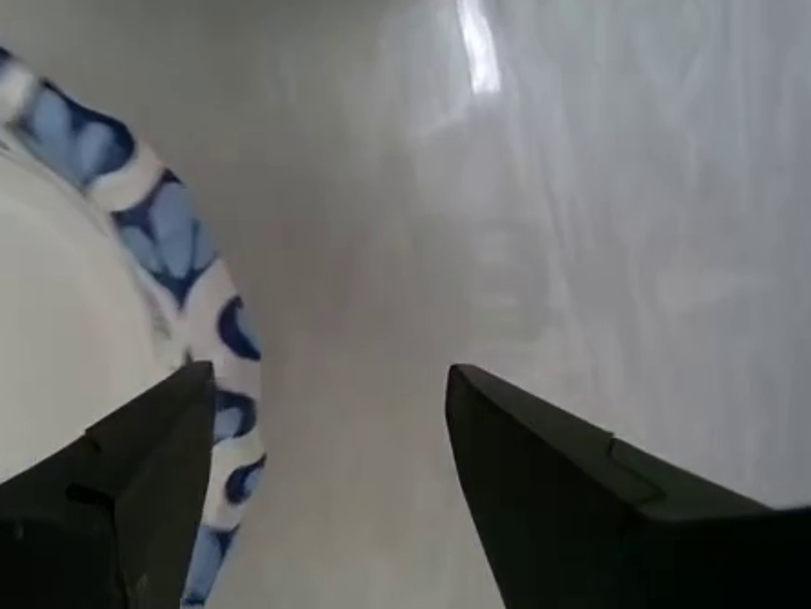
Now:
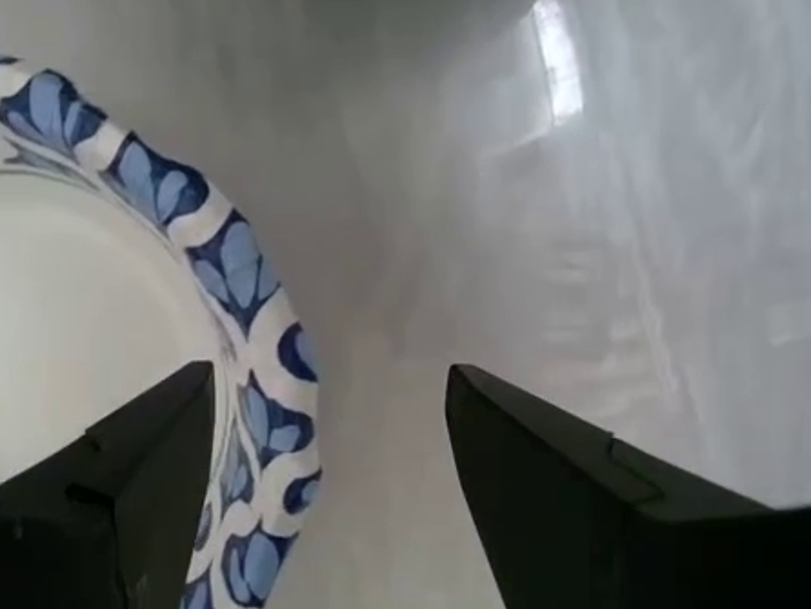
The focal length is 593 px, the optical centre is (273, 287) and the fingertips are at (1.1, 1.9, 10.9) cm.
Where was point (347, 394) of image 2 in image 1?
[287, 374]
